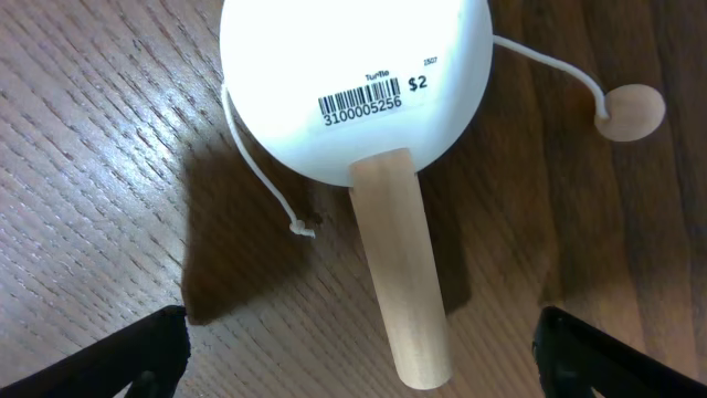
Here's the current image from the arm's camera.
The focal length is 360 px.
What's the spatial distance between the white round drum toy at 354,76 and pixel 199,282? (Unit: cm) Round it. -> 7 centimeters.
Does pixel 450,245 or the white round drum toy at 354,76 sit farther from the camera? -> Pixel 450,245.
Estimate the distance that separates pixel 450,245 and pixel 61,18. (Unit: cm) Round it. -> 10 centimeters.
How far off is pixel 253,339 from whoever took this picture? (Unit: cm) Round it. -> 10 centimeters.
